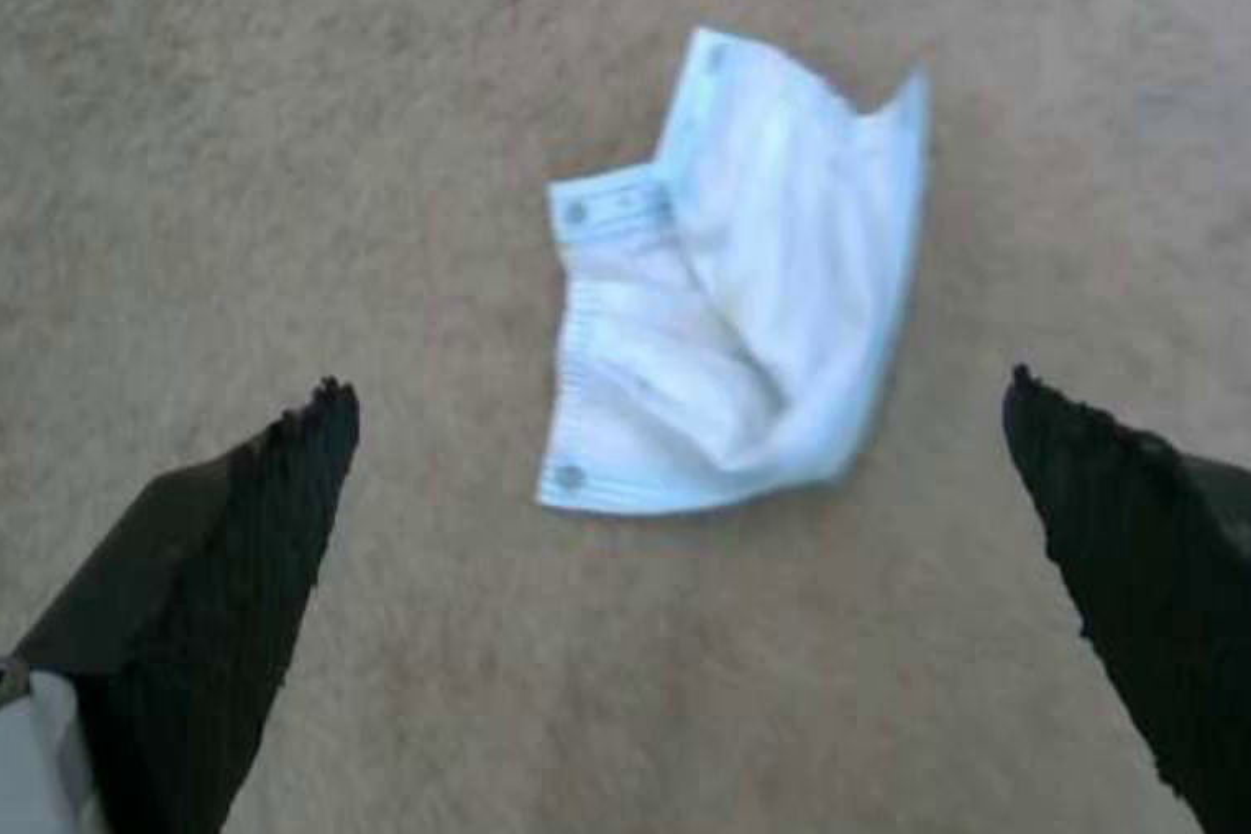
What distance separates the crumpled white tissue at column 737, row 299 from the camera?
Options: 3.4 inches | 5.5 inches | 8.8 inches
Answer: 8.8 inches
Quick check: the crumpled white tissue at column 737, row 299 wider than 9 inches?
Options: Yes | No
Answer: No
